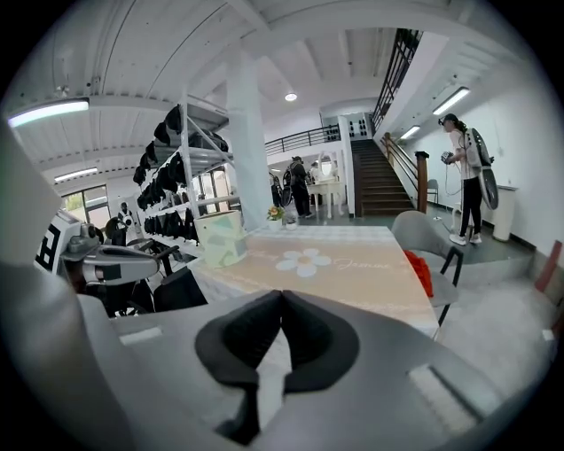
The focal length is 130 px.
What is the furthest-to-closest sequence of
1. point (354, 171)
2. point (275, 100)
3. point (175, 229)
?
point (275, 100) > point (354, 171) > point (175, 229)

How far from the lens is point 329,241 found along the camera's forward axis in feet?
1.82

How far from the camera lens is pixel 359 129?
4.59 m

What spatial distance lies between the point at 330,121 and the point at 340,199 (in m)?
4.52

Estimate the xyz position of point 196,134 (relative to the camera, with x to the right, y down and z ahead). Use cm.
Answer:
(-74.8, -79.7, 91.4)

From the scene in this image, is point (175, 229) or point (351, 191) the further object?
point (351, 191)

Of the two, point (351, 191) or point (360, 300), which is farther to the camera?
point (351, 191)

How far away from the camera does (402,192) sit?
244.3cm

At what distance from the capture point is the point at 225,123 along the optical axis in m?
1.18

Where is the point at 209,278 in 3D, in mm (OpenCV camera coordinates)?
(-249, 183, 411)

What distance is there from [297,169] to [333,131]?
393.9 cm

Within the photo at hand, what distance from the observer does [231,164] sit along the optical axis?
3.770 ft

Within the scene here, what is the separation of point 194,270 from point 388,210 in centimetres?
328.3

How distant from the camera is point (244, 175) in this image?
112.1 centimetres

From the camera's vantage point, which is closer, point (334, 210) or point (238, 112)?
point (238, 112)

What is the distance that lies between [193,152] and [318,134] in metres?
6.08

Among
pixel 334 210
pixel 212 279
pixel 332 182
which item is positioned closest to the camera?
pixel 212 279

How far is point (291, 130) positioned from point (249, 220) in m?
6.23

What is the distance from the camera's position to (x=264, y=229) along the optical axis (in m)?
0.87

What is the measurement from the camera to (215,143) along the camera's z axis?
101.7 centimetres

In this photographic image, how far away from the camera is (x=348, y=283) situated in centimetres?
29.9

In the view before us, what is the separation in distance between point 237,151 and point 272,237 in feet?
2.90

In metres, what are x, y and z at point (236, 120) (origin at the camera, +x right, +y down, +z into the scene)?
(-0.413, -0.943, 0.988)
